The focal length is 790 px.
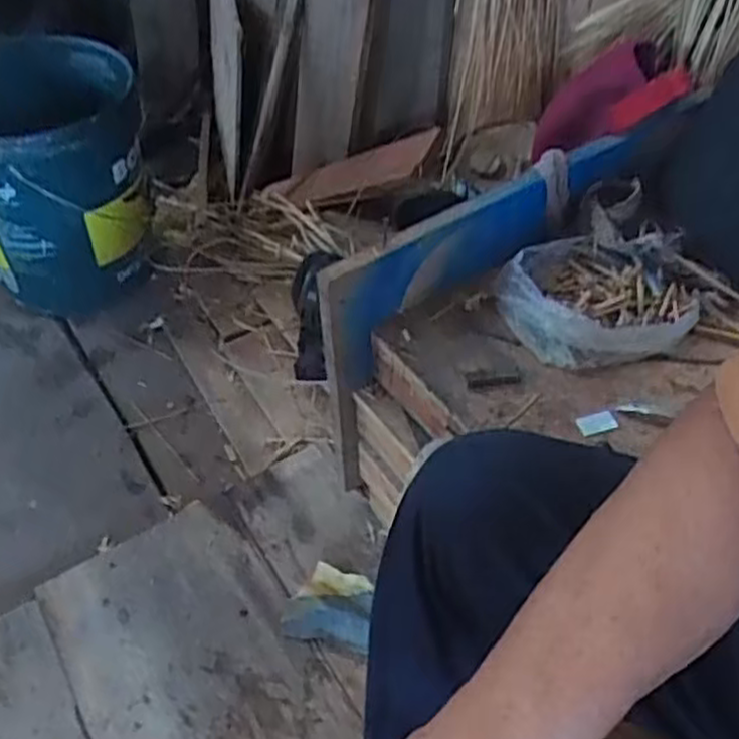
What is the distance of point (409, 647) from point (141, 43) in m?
1.837

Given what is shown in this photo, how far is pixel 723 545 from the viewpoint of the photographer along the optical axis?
314 millimetres

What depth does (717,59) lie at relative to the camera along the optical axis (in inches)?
34.61

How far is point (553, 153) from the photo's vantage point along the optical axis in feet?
2.509

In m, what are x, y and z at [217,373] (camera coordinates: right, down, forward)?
(-0.222, 0.007, 1.160)

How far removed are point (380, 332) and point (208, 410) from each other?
0.450 m

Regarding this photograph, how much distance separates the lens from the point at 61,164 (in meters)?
1.061

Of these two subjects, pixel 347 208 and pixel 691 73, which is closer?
pixel 691 73

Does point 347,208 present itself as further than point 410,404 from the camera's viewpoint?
Yes

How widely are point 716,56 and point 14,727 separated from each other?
3.401 ft

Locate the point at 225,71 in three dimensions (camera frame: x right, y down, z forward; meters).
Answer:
(-0.293, -0.604, 1.646)

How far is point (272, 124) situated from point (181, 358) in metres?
0.622

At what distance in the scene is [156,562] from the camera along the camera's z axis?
93.2 cm

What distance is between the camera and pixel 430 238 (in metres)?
0.745

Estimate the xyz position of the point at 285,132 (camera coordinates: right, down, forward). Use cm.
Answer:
(-16.7, -46.7, 159.2)

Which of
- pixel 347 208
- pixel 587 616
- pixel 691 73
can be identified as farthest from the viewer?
pixel 347 208

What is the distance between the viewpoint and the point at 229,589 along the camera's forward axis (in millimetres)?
904

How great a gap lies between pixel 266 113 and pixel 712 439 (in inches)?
55.41

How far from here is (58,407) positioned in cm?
112.3

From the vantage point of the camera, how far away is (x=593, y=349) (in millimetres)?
712

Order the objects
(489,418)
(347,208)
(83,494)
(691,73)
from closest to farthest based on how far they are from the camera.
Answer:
(489,418)
(691,73)
(83,494)
(347,208)

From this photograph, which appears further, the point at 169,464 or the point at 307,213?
the point at 307,213

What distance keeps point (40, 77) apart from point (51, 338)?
424 mm
